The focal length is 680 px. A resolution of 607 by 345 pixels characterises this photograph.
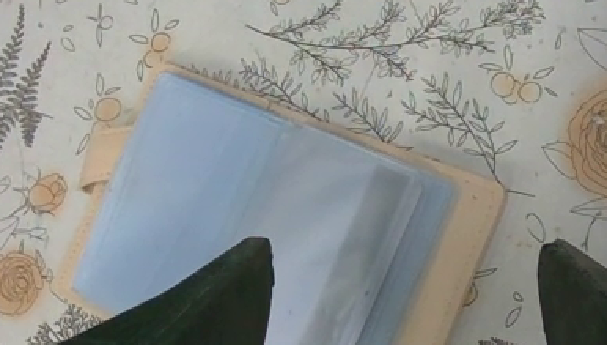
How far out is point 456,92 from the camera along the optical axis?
25.2 centimetres

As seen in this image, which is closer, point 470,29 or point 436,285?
point 436,285

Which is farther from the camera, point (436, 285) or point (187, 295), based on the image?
point (436, 285)

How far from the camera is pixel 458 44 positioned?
0.256 meters

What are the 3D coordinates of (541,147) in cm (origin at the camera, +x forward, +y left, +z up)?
(23.5, -8.5, 0.9)

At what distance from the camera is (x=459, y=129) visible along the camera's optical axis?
24.8 centimetres

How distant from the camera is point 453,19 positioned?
0.259 m

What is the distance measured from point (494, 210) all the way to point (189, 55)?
0.490ft

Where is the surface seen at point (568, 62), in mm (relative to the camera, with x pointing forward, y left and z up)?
(238, -97, 40)

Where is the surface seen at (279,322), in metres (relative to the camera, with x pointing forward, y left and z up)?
(0.248, 0.008, -0.054)

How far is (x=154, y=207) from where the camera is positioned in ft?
0.908

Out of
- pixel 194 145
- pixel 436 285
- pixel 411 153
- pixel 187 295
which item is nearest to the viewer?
pixel 187 295

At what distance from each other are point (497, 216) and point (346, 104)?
0.076m

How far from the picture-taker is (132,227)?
27.9cm

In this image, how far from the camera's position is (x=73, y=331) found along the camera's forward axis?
0.293 meters

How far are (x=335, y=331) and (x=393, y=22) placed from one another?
4.76 inches

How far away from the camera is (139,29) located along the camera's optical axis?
0.315 metres

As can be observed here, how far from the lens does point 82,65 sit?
0.322 m

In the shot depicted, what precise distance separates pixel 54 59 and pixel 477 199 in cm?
20.7

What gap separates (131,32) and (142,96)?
3.2 centimetres

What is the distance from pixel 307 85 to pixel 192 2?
7.0 cm

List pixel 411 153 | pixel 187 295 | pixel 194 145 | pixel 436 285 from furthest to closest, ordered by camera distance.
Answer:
pixel 194 145, pixel 411 153, pixel 436 285, pixel 187 295

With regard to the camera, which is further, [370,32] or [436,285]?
[370,32]
